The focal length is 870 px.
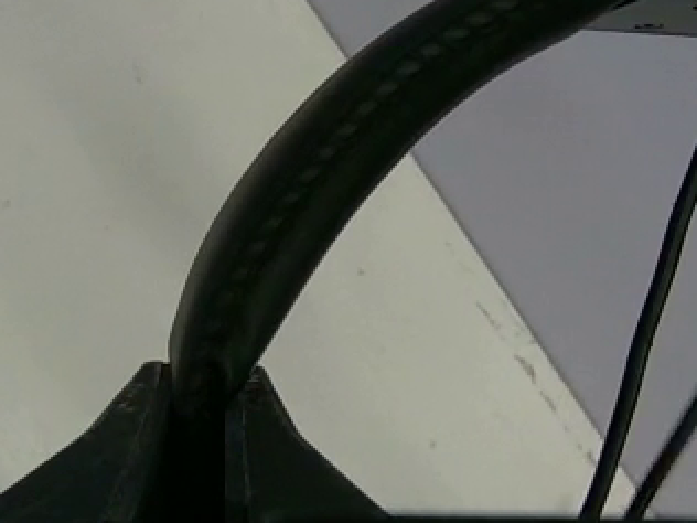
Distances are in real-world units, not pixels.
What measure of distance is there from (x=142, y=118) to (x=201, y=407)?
0.362 metres

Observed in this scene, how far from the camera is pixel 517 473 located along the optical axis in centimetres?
51.6

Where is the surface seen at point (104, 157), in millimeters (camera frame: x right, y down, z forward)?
(-127, -54, 440)

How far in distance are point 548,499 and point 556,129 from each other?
0.223 metres

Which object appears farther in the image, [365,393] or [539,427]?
[539,427]

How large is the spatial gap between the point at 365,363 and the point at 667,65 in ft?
0.701

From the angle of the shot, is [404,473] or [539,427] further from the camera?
[539,427]

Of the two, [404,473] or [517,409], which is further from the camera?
[517,409]

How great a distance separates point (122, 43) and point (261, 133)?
90 millimetres

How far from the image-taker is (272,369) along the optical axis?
0.459 metres

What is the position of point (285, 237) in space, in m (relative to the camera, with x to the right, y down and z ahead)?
(-0.009, -0.003, 0.115)

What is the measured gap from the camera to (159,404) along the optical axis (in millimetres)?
119

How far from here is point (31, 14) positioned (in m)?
0.436

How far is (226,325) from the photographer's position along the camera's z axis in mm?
114

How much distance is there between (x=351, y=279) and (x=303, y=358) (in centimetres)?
5.5

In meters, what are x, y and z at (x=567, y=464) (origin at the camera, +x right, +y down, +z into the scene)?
(0.130, 0.122, 0.532)

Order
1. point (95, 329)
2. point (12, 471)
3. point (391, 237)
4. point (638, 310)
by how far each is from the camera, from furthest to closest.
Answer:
1. point (391, 237)
2. point (638, 310)
3. point (95, 329)
4. point (12, 471)

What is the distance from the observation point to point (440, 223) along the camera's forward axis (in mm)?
524

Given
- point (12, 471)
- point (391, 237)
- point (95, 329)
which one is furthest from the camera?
point (391, 237)

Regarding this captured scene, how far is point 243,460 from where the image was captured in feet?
0.319

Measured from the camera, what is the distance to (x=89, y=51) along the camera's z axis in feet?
1.465

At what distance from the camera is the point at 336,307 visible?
1.586 feet

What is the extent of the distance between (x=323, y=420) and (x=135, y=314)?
0.117 m
